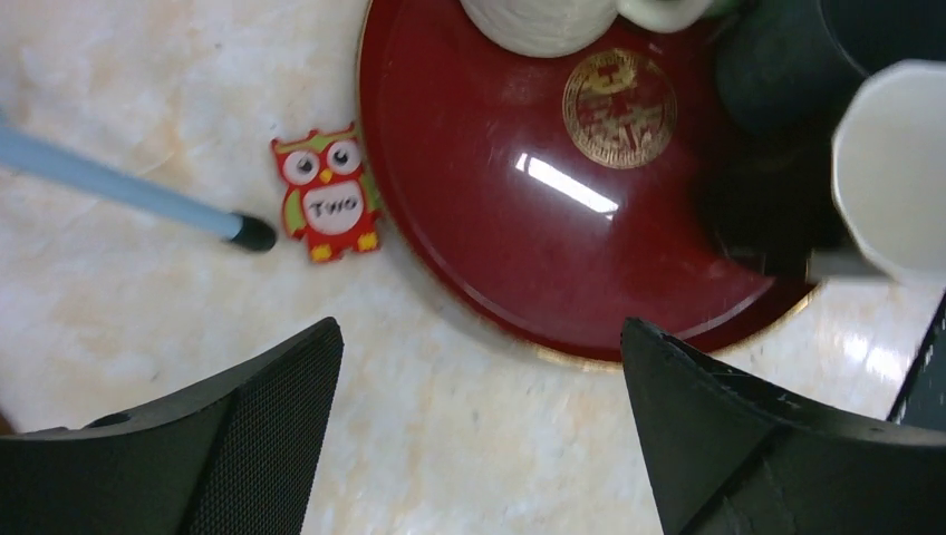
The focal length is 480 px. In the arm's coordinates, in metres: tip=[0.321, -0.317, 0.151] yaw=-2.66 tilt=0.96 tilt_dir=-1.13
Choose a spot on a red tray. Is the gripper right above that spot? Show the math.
Red tray: at (540, 156)
Going straight down, the gripper lands at: (469, 322)
Gap right in the picture: about 0.041 m
Gap up in the picture: about 0.096 m
Picture right, in the arm's axes = (cos(yaw), sin(yaw)) = (cos(-2.66), sin(-2.66)) = (-0.886, -0.463)
Picture up, in the arm's axes = (-sin(yaw), cos(yaw)) = (0.463, -0.886)
Move = gap right * picture right + gap up * picture up = 0.041 * (-0.886, -0.463) + 0.096 * (0.463, -0.886) = (0.008, -0.104) m
Target = tip + move = (0.321, -0.317) + (0.008, -0.104) = (0.329, -0.421) m
Distance to move = sqrt(0.008^2 + (-0.104)^2) = 0.104 m
Lined up (within 0.02 m)? 0.104 >= 0.02, so no
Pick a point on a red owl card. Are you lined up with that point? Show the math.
Red owl card: at (329, 211)
Going straight down, the gripper lands at: (469, 322)
Gap right in the picture: about -0.074 m
Gap up in the picture: about 0.059 m
Picture right, in the arm's axes = (cos(yaw), sin(yaw)) = (cos(-2.66), sin(-2.66)) = (-0.886, -0.463)
Picture up, in the arm's axes = (-sin(yaw), cos(yaw)) = (0.463, -0.886)
Move = gap right * picture right + gap up * picture up = -0.074 * (-0.886, -0.463) + 0.059 * (0.463, -0.886) = (0.093, -0.018) m
Target = tip + move = (0.321, -0.317) + (0.093, -0.018) = (0.414, -0.335) m
Distance to move = sqrt(0.093^2 + (-0.018)^2) = 0.095 m
Lined up (within 0.02 m)? 0.095 >= 0.02, so no
